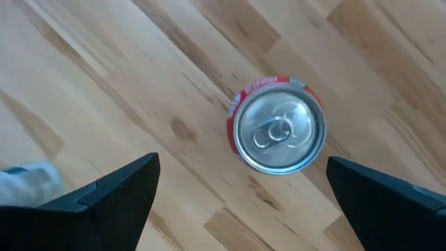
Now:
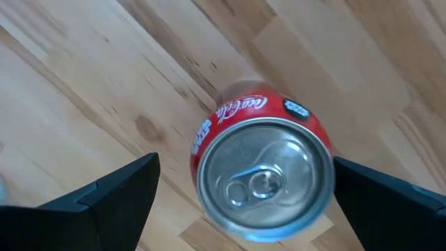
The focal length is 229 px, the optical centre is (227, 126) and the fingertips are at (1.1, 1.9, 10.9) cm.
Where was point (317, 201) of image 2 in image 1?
[316, 145]
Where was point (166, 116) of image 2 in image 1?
[196, 118]
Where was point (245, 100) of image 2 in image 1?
[263, 79]
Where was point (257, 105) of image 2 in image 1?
[271, 80]
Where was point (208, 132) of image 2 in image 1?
[239, 102]
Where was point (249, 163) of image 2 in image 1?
[268, 117]
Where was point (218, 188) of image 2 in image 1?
[248, 137]
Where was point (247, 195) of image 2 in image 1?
[267, 139]
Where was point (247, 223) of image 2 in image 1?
[268, 162]
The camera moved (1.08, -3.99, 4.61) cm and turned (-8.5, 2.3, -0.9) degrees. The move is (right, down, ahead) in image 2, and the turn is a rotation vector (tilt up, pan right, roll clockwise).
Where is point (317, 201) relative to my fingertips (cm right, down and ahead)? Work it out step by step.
Same point in image 1: (316, 145)
Lens distortion: small
Corrected for the turn = (316, 145) rotated by (8.5, -2.3, 0.9) degrees = (305, 112)
Shift in y = 112 − 201 = -89 px
Pixels from centre = 112 − 126 = -14 px
Depth = (focal length × move down − pixels from centre × move ahead) ÷ shift = (229 × (-3.99) − (-14) × 4.61) ÷ (-89) = (-913.71 − (-64.54)) ÷ (-89) = -849.17 ÷ (-89) = 9.5 cm
Right of the camera = (x − centre x) × depth ÷ focal length = (317 − 227) × 9.5 ÷ 229 = 3.7 cm
Down from the camera = (y − centre y) × depth ÷ focal length = (201 − 126) × 9.5 ÷ 229 = 3.1 cm
Offset = (right, down, depth) − fingertips = (3.7, 3.1, 9.5) − (1.1, 1.9, 10.9) = (2.6, 1.2, -1.4) cm
Between the fingers? maybe
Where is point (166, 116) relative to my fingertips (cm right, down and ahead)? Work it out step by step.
Same point in image 1: (196, 118)
Lens distortion: small
Corrected for the turn = (196, 118) rotated by (8.5, -2.3, 0.9) degrees = (186, 83)
Shift in y = 83 − 116 = -33 px
Pixels from centre = 83 − 126 = -43 px
Depth = (focal length × move down − pixels from centre × move ahead) ÷ shift = (229 × (-3.99) − (-43) × 4.61) ÷ (-33) = (-913.71 − (-198.23)) ÷ (-33) = -715.48 ÷ (-33) = 21.7 cm
Right of the camera = (x − centre x) × depth ÷ focal length = (166 − 227) × 21.7 ÷ 229 = -5.8 cm
Down from the camera = (y − centre y) × depth ÷ focal length = (116 − 126) × 21.7 ÷ 229 = -0.9 cm
Offset = (right, down, depth) − fingertips = (-5.8, -0.9, 21.7) − (1.1, 1.9, 10.9) = (-6.9, -2.8, 10.8) cm
Between the fingers? no
